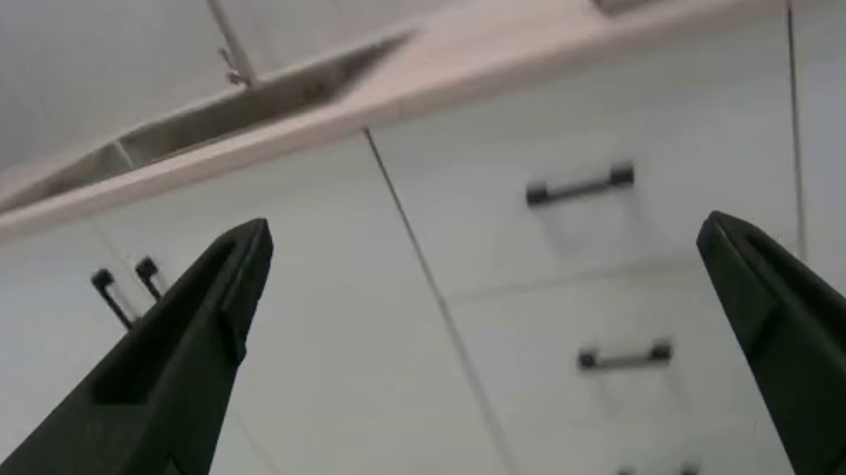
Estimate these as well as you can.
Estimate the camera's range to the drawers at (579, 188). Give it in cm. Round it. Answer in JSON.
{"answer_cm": 54}
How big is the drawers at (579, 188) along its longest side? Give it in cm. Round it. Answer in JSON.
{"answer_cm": 36}
